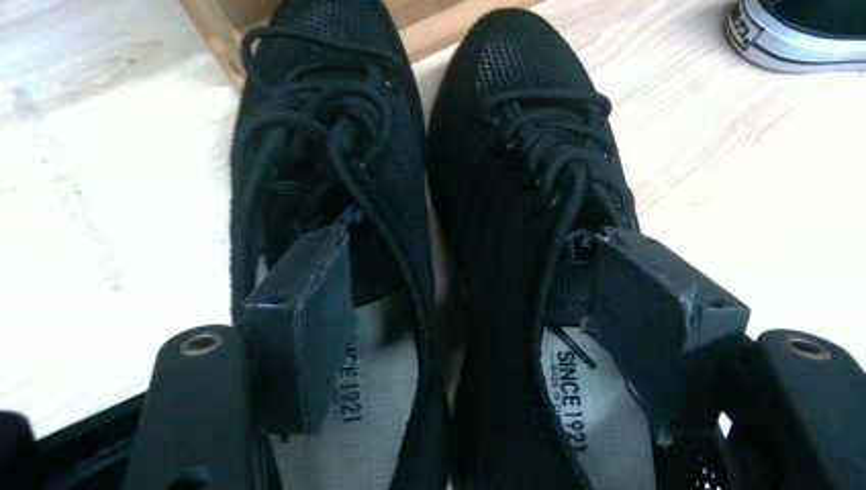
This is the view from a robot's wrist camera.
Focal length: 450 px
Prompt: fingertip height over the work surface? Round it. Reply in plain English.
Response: The tool tip's height over the work surface is 12cm.

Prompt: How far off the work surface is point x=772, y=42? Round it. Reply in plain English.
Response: Measured up from the work surface, point x=772, y=42 is at 2cm.

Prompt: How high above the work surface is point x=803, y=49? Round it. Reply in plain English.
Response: Relative to the work surface, the height of point x=803, y=49 is 2cm.

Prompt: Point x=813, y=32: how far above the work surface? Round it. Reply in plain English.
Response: Measured up from the work surface, point x=813, y=32 is at 3cm.

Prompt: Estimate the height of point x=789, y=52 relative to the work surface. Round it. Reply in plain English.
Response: Relative to the work surface, the height of point x=789, y=52 is 2cm.

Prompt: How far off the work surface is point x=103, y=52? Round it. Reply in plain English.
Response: Measured up from the work surface, point x=103, y=52 is at 0cm.

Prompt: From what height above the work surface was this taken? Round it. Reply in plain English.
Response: The camera is 23cm above the work surface.

